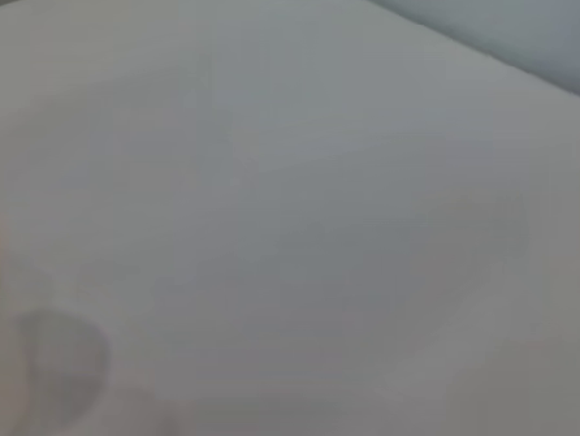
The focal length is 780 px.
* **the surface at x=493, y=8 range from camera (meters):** 0.515
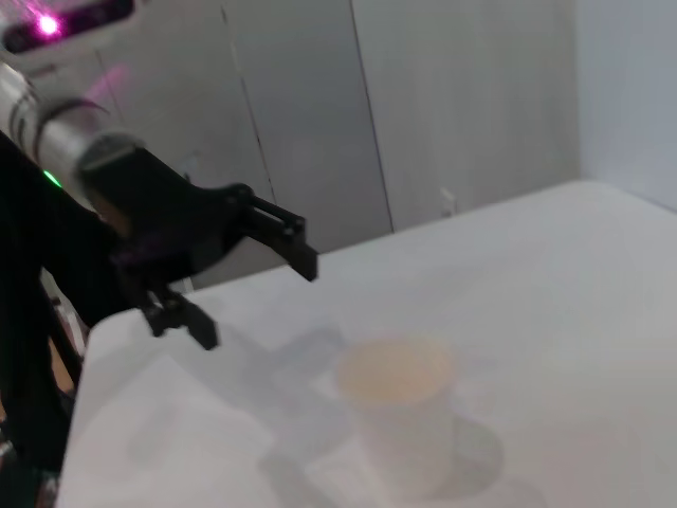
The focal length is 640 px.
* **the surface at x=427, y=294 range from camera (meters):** 0.613
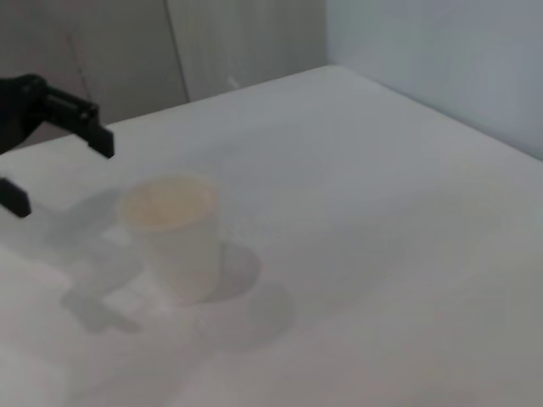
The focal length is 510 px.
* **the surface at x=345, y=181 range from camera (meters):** 0.532
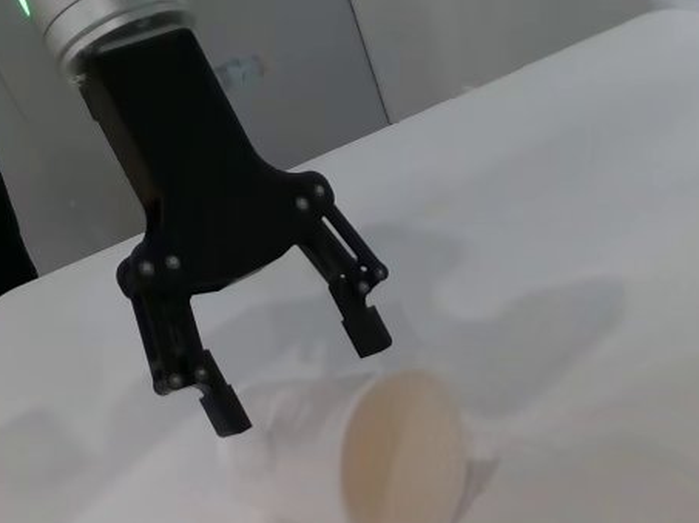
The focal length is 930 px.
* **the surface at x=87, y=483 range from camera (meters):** 0.467
